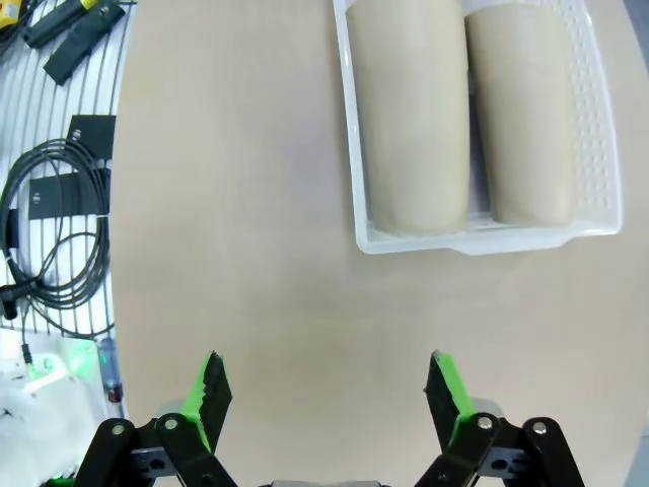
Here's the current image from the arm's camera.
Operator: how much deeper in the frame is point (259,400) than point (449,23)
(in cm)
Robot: 10.1 cm.
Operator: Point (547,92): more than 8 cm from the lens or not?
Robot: Yes.
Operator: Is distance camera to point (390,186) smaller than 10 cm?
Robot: No.
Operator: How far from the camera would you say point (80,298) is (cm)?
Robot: 42.0 cm.
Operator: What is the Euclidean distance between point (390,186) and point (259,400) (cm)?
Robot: 20.1 cm.
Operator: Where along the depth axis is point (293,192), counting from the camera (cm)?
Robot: 28.2 cm.
